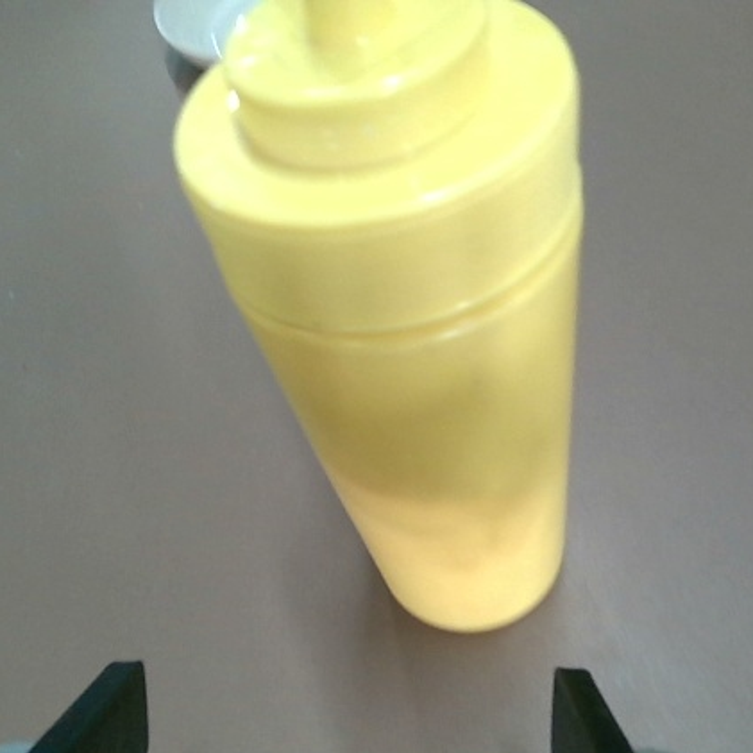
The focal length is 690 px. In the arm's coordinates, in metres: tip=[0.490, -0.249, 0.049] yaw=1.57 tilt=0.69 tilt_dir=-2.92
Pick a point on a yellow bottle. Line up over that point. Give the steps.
Yellow bottle: at (397, 322)
Spot straight below the gripper: (396, 719)
Gap right in the image: about 0.028 m
Gap up in the image: about 0.031 m
Image right, in the arm's axes = (cos(yaw), sin(yaw)) = (cos(1.57), sin(1.57)) = (0.001, 1.000)
Image up, in the arm's axes = (-sin(yaw), cos(yaw)) = (-1.000, 0.001)
Move = gap right * image right + gap up * image up = 0.028 * (0.001, 1.000) + 0.031 * (-1.000, 0.001) = (-0.031, 0.028) m
Target = tip + move = (0.490, -0.249) + (-0.031, 0.028) = (0.459, -0.221) m
Distance to move = sqrt((-0.031)^2 + 0.028^2) = 0.042 m
Lined up before the move (within 0.02 m)? 0.042 >= 0.02, so no
